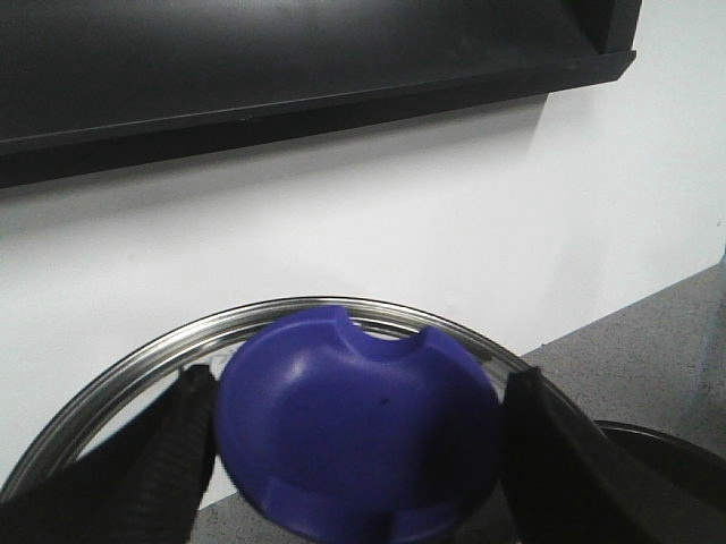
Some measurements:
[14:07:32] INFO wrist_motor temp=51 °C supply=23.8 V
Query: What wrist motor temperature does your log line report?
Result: 51 °C
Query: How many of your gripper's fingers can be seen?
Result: Two
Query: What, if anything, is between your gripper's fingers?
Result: A rounded, dark blue object with a notch in its top edge is between them.
Query: In this picture, how far from the camera is the spot at pixel (494, 196)? Measure in cm.
Result: 51.8 centimetres
Query: whats closer to the camera the spot at pixel (222, 273) or the blue lid knob near (357, 426)
Result: The blue lid knob near (357, 426)
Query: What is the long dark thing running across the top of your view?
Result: A black shelf or panel
Query: What distance is the spot at pixel (204, 257) from the camera at? Measure in cm.
Result: 38.1 centimetres
Query: In this picture, how far from the camera is the spot at pixel (432, 203)? Measure in cm.
Result: 48.0 centimetres
